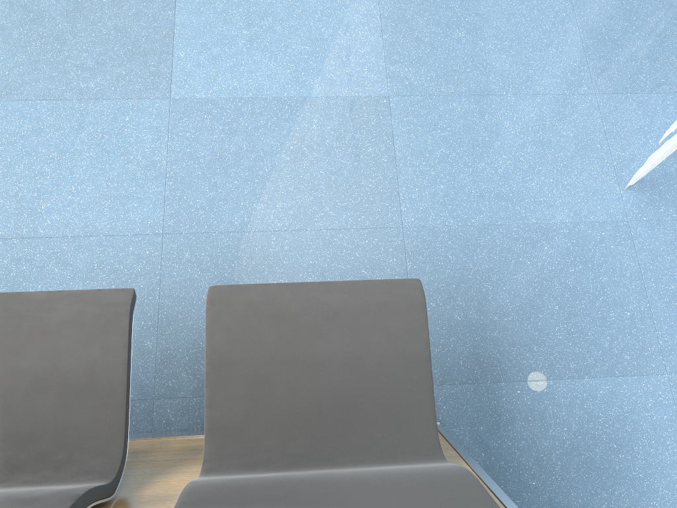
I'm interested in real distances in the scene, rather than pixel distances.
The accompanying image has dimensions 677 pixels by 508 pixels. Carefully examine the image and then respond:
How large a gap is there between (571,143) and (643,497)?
111 cm

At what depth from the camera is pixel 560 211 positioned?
6.21 feet

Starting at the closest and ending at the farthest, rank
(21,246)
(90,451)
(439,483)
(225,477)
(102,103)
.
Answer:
(439,483) → (225,477) → (90,451) → (21,246) → (102,103)

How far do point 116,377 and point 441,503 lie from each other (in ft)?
2.38

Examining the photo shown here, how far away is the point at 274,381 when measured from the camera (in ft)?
4.12

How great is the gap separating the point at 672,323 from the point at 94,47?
2083 millimetres

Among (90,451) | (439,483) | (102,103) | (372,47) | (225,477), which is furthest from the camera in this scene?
(372,47)

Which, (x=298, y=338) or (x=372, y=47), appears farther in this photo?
(x=372, y=47)

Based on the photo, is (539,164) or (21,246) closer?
(21,246)

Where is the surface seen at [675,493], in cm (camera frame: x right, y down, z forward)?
(92, 65, 160)

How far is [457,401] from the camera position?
1654mm

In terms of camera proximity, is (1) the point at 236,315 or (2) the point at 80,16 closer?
(1) the point at 236,315

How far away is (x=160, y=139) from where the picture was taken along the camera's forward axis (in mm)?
1901

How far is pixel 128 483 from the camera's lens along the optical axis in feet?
3.96

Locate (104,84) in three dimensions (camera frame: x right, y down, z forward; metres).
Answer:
(-0.78, -0.57, 1.96)

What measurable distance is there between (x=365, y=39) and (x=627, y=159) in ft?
3.26

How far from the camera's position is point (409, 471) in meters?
1.03

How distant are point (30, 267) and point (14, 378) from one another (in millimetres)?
589

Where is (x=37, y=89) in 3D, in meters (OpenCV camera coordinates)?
(-1.00, -0.54, 1.94)

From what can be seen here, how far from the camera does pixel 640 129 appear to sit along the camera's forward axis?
2.03 m

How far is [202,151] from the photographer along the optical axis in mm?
1894

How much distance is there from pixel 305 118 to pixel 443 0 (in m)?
0.74

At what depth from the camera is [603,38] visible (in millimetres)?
2166
